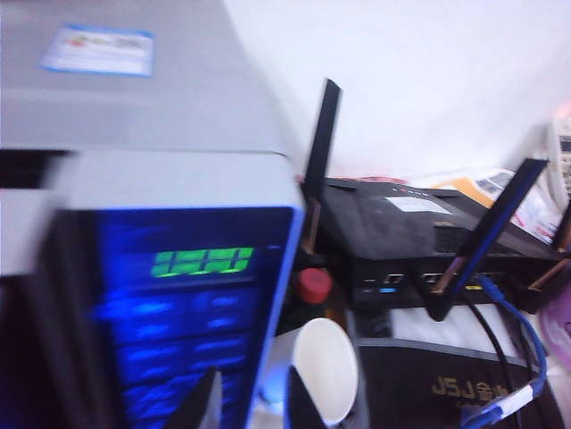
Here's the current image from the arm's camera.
- If I'm looking through this camera, how far away is the spot at pixel (x=232, y=38)? Answer in inches. Don't use digits.
- Ten inches
- Tell me which of the spot at pixel (x=368, y=184) and the spot at pixel (x=142, y=315) sits nearer to the lens.
- The spot at pixel (x=142, y=315)
- Please estimate how far the spot at pixel (x=251, y=374) lies from the spot at pixel (x=312, y=283). Answer in inches. Don't use digits.
- Six inches
- Estimate, in the real 3D scene, the distance from the spot at pixel (x=261, y=367) to the spot at pixel (x=368, y=184). Answer in inches. Don't use digits.
- Fourteen inches
- Compute the depth of the spot at pixel (x=251, y=374) in camera coordinates. Answer in inches. Don't use digits.
- Eight inches
